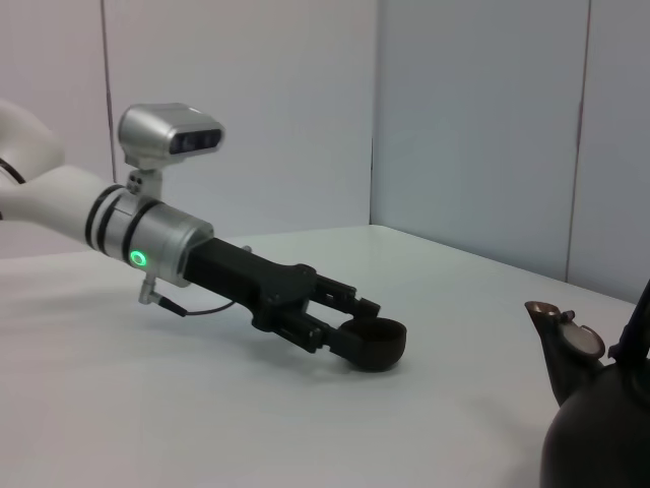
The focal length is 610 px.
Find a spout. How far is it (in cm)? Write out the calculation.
Location: (574, 348)
Edge pixels: (545, 353), (597, 336)
Size in pixels = √((597 − 545)² + (353 − 336)²) = 55 px
Real size ≈ 2.5 cm
Depth = focal length × real size ÷ size in pixels = 610 × 2.5 ÷ 55 = 27.7 cm
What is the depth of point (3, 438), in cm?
35.9
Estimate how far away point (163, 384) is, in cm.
43.0
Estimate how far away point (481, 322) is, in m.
0.562
